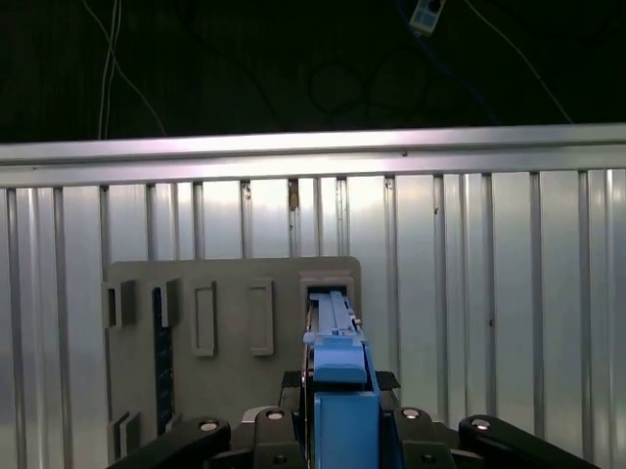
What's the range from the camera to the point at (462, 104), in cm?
110.3 centimetres
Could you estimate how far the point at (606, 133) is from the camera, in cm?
31.4 centimetres
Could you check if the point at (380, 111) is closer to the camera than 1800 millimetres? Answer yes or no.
Yes
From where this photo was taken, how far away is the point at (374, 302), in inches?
12.7 inches
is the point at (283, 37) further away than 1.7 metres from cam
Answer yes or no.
No
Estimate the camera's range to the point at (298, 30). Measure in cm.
111.0 centimetres
